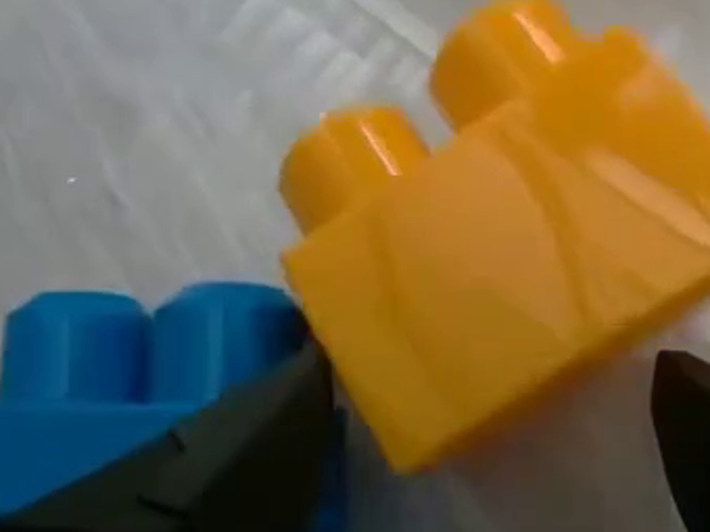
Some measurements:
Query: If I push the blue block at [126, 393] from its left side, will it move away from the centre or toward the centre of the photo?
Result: toward the centre
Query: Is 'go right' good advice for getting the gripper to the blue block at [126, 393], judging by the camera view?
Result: no
